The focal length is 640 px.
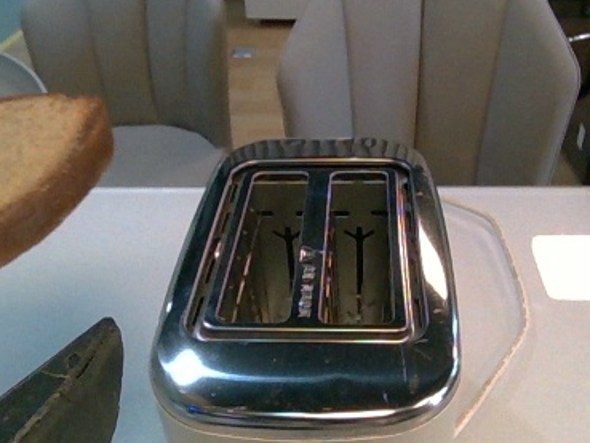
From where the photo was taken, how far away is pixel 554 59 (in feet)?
3.277

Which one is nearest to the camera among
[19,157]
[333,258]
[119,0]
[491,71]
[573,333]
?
[19,157]

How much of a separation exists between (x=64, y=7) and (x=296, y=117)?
659mm

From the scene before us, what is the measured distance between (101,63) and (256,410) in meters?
1.349

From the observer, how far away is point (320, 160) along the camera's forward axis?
441 mm

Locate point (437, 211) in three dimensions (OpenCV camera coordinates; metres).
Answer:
(0.089, -0.006, 0.393)

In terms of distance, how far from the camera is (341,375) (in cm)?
28.7

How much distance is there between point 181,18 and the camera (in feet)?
4.481

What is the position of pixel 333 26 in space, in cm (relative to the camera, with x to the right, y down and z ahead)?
(6.6, -33.4, 107.6)

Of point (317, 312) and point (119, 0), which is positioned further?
point (119, 0)

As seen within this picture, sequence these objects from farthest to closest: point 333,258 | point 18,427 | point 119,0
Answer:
1. point 119,0
2. point 333,258
3. point 18,427

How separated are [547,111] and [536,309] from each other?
1.813ft

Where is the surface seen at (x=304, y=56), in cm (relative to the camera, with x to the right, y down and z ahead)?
(1.6, -27.2, 104.4)

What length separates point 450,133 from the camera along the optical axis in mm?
1164

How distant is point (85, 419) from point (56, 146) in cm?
23.0

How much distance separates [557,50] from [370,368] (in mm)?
879

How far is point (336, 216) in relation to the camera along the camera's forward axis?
0.449 m

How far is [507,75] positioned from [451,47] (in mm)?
110

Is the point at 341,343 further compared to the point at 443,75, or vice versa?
the point at 443,75

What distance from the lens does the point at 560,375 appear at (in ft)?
1.708

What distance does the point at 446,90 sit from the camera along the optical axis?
3.713 feet

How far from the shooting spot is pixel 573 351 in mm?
541

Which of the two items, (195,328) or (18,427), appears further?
(195,328)
